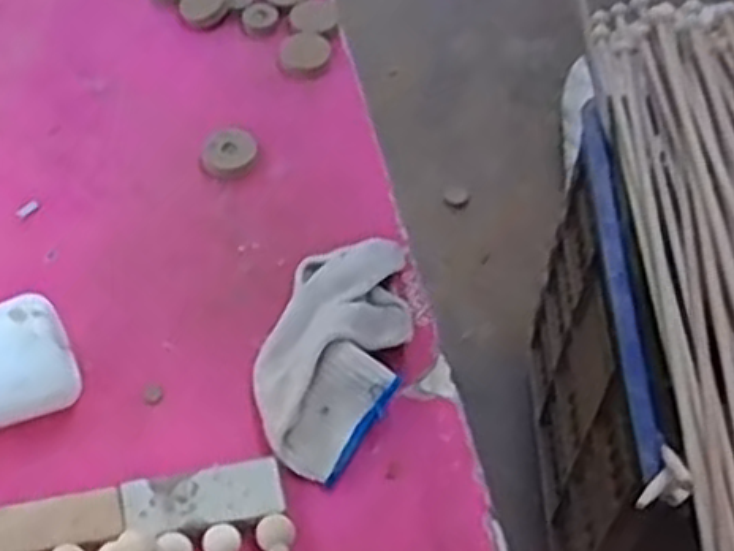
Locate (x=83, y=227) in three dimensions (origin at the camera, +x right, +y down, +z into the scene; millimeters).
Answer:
(-176, -30, 634)

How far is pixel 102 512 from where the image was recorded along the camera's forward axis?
50.7cm

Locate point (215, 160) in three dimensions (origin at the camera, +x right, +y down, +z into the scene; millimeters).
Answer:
(-97, -73, 657)

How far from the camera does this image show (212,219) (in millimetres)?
644

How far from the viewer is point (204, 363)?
1.897ft

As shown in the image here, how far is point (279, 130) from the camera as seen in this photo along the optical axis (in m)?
0.670

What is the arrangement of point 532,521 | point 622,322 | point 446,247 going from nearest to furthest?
point 622,322 < point 532,521 < point 446,247

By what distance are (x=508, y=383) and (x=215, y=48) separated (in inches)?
27.56

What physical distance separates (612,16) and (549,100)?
50.5cm

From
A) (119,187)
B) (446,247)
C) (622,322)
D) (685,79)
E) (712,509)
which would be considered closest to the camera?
(119,187)

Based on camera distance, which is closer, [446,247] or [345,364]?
[345,364]

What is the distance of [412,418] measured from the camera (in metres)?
0.558

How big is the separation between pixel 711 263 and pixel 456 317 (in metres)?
0.450

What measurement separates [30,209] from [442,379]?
0.280 meters

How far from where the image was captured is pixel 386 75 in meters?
1.492

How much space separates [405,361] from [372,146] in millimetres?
156

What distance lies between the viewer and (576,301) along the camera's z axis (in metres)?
1.101

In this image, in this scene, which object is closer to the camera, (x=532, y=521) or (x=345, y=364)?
(x=345, y=364)

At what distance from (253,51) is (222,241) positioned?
0.160 metres

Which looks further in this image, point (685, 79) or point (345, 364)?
point (685, 79)

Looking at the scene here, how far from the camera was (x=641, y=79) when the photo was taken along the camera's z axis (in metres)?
1.040

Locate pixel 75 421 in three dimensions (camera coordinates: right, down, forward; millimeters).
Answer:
(-162, 81, 559)

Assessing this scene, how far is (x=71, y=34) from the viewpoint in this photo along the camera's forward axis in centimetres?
72.9
